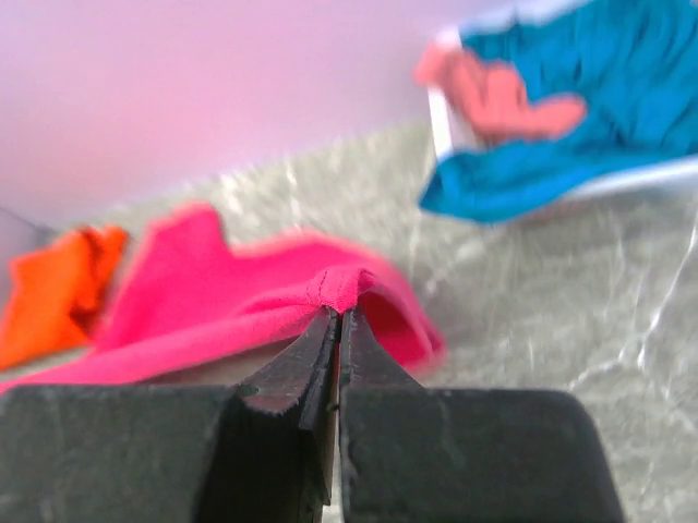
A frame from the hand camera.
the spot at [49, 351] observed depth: 65.2 centimetres.
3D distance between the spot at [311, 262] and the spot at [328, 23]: 29.0 centimetres.
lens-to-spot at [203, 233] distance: 66.9 centimetres.
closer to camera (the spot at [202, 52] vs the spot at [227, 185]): The spot at [202, 52].
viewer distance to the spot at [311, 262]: 57.0 centimetres.
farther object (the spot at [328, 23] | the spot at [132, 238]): The spot at [132, 238].
